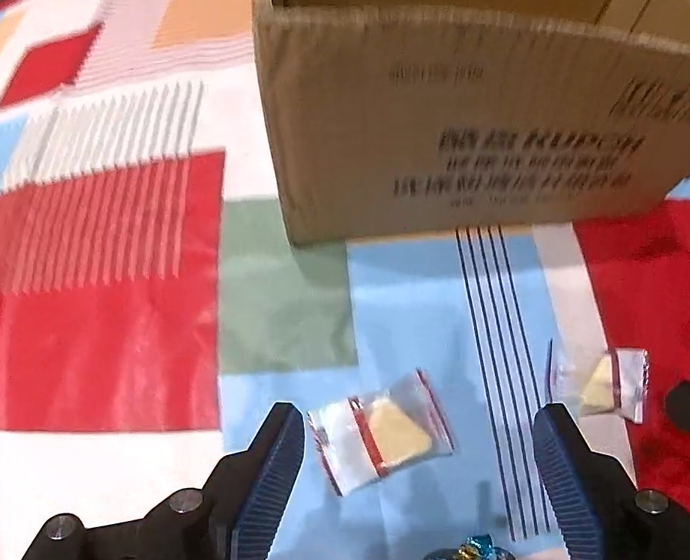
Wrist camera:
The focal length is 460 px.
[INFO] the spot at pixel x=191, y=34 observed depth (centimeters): 33.8
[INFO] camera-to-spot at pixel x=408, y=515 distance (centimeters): 19.7
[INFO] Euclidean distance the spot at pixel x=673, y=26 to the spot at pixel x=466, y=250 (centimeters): 19.3
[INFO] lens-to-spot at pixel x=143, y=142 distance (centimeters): 28.8
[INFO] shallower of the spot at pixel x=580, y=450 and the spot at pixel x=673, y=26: spot at pixel x=580, y=450
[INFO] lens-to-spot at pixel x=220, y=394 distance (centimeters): 22.1
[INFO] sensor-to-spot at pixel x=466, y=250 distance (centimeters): 25.3
